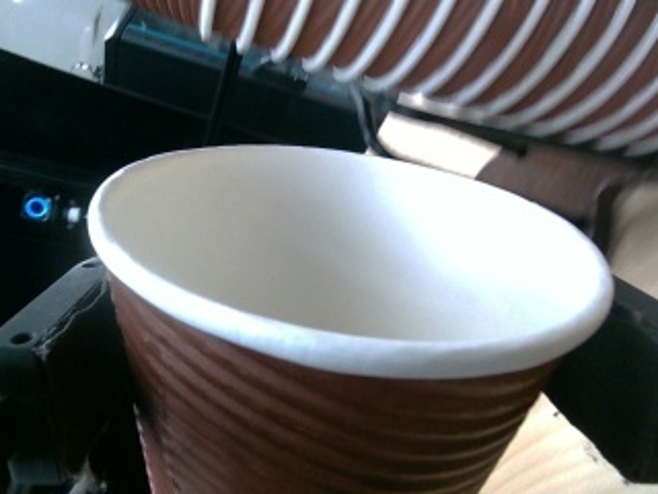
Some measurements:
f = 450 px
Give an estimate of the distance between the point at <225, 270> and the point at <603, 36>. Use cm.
~14.1 centimeters
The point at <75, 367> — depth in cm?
~6.7 centimeters
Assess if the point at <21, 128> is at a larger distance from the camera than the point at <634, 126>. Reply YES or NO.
YES
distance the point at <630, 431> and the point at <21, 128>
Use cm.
~143.8 centimeters
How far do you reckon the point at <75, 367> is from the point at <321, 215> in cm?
~7.1 centimeters
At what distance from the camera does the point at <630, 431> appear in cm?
~7.2 centimeters
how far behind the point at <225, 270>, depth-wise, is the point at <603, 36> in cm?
~4.7 centimeters
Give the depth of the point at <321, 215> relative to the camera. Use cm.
~12.0 centimeters
